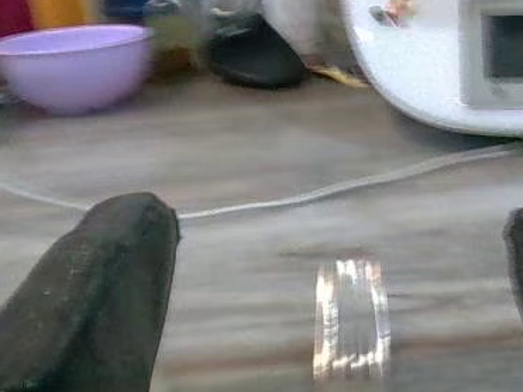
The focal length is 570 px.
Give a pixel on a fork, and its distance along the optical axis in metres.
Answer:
(350, 347), 0.201 metres

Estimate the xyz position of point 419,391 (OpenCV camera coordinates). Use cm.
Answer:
(5.1, 6.3, 18.0)

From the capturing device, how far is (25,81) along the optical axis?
1.654 ft

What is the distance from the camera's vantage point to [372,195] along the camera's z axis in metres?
0.323

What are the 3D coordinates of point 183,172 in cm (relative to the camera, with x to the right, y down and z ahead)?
(-5.0, -1.5, 38.1)

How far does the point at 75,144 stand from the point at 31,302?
0.406m

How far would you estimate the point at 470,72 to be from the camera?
364 mm

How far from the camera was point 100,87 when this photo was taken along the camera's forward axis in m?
0.519

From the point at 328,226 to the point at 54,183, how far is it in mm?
189

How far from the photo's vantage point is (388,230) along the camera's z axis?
28.4 cm

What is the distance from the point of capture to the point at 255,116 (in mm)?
485

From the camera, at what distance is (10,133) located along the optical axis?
49.2cm

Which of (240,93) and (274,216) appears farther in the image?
(240,93)

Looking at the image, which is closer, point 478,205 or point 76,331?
point 76,331

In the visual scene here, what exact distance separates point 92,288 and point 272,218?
0.792 ft

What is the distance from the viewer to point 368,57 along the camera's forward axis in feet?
1.266

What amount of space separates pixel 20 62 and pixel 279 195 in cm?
28.2
